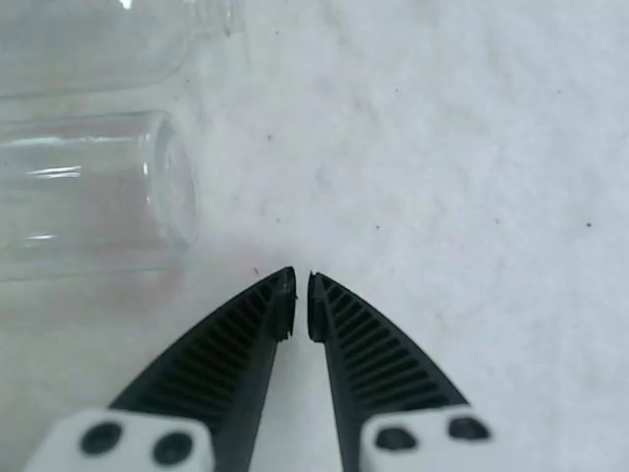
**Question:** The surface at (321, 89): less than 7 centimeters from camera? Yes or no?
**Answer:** No.

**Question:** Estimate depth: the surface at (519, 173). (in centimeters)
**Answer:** 15.7 centimeters, roughly.

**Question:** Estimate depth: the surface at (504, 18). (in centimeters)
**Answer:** 15.8 centimeters or so.

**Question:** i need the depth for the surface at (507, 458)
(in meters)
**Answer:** That's 0.071 meters.

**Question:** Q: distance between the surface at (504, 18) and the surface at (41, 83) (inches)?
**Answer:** It's about 6.4 inches.

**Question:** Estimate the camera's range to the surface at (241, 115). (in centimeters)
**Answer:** It's about 15.4 centimeters away.

